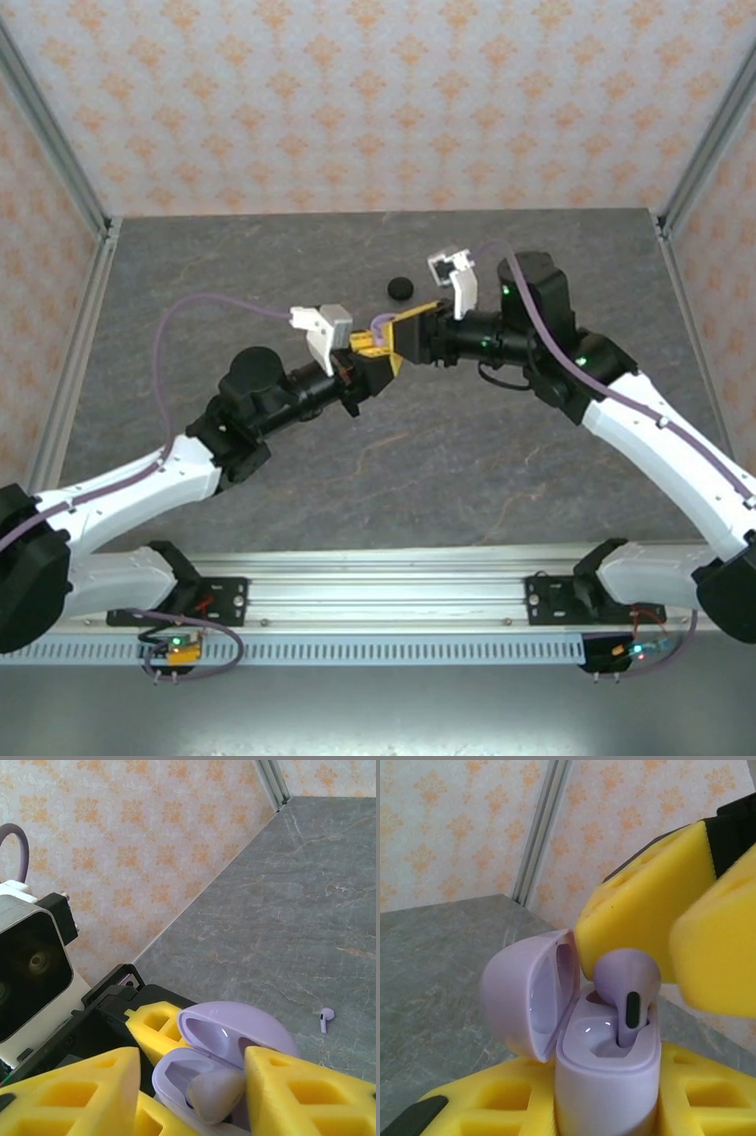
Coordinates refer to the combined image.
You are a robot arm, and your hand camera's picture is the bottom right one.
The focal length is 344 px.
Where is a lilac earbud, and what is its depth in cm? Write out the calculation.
Position in the image: (625, 981)
Edges: (614, 950), (645, 1023)
Apparent size = √((645 - 614)² + (1023 - 950)²) = 79 px
Real size ≈ 1.9 cm
Distance from the camera = focal length · real size / apparent size = 344 · 1.9 / 79 = 8.3 cm
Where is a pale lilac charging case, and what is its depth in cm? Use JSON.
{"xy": [608, 1067], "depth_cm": 5.8}
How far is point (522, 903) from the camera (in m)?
0.882
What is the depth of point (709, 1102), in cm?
7.2
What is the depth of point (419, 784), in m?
0.547
